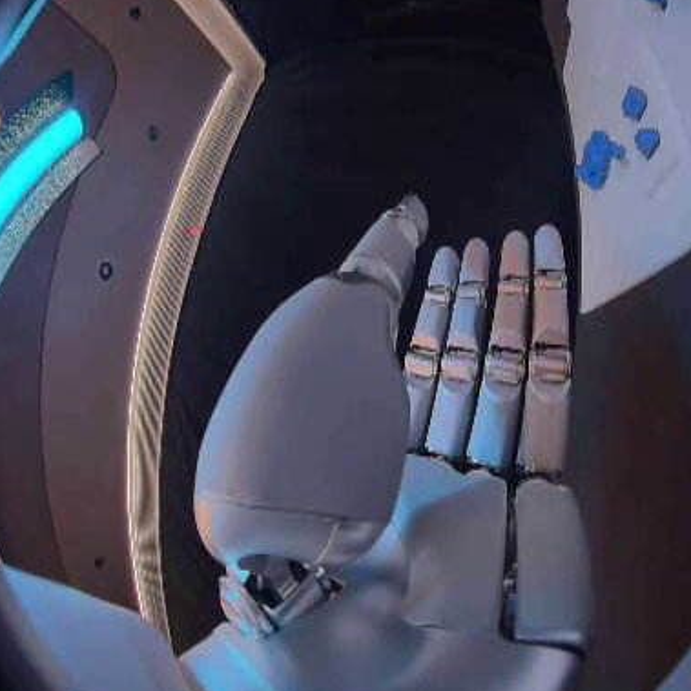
**So how far is the spot at [445, 163] from the spot at [412, 179]?
[1] 5.8cm [2] 2.9cm [3] 11.7cm**
3

**Where along the depth axis is the spot at [591, 307], counting from the camera?
[1] 18.9cm [2] 10.9cm [3] 32.9cm [4] 57.0cm**
1

**Looking at this photo, what's the depth of the spot at [307, 137]?
[1] 102.1cm [2] 414.9cm [3] 205.8cm**
1

**checking depth order, the spot at [248, 181] or the spot at [445, 163] nearer the camera?
[1] the spot at [445, 163] [2] the spot at [248, 181]**
1

**Distance of the spot at [412, 179] from the lens?
[1] 71.2cm [2] 144.9cm**
1

**Distance of the spot at [216, 330] from the lens?
[1] 235.9cm [2] 1102.0cm [3] 109.1cm [4] 509.8cm**
3

**What distance is the spot at [549, 112] from the camera at?
[1] 47.9cm [2] 6.6cm [3] 12.8cm [4] 24.8cm**
1

